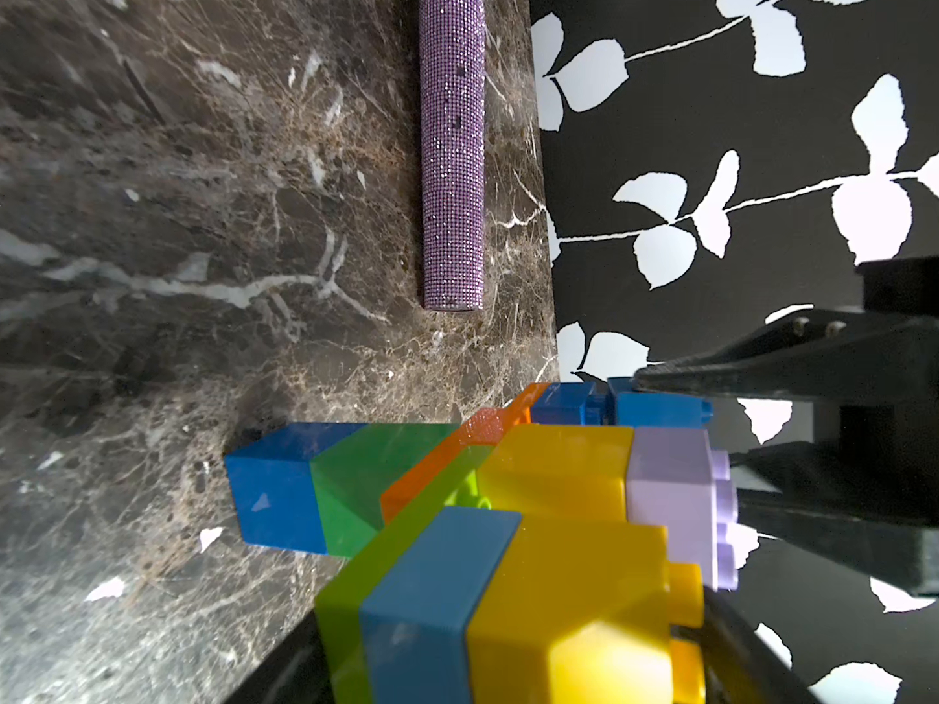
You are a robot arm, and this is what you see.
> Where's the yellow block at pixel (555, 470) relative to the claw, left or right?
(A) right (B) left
(A) right
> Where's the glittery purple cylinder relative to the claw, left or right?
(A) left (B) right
(A) left
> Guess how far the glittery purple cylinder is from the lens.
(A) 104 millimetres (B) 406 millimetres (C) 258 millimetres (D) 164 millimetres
(C) 258 millimetres
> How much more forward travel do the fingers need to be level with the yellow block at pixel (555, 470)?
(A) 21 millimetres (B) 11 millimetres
(A) 21 millimetres
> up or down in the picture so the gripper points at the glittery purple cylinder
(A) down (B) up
(B) up
